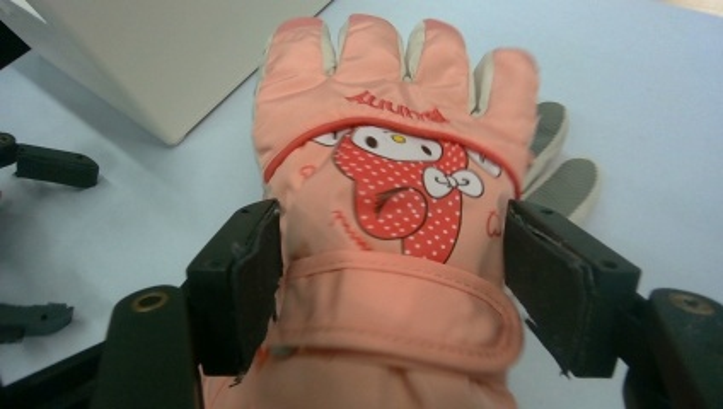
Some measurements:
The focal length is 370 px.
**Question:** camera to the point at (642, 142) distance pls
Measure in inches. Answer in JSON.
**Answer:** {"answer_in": 8.1}

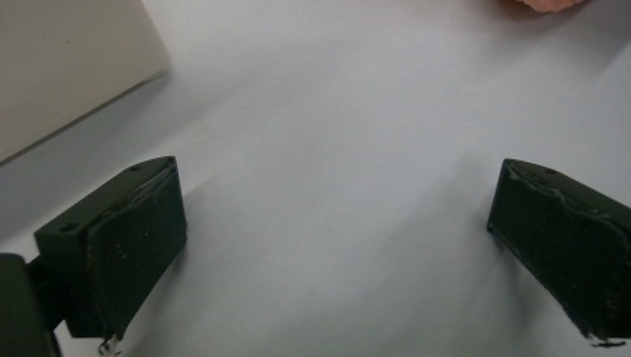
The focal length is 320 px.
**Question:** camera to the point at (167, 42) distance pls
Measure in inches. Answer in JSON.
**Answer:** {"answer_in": 4.9}

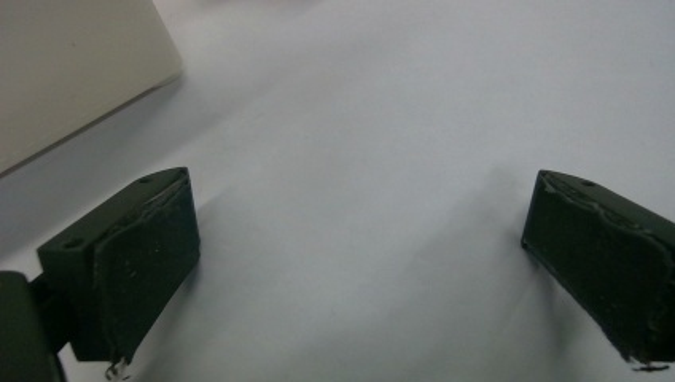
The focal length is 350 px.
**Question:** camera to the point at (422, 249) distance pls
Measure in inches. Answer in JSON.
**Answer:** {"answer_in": 3.8}

